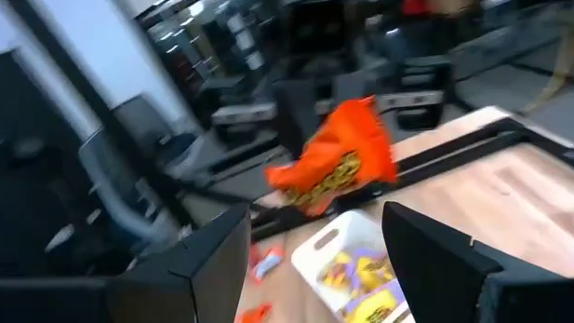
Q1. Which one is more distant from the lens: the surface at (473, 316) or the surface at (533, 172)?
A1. The surface at (533, 172)

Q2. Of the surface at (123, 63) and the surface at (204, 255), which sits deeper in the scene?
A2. The surface at (123, 63)

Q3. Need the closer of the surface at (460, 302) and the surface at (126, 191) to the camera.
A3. The surface at (460, 302)

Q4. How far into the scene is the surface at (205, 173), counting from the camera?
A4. 43.6 in

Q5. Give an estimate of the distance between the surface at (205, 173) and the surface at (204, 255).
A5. 42.5 in

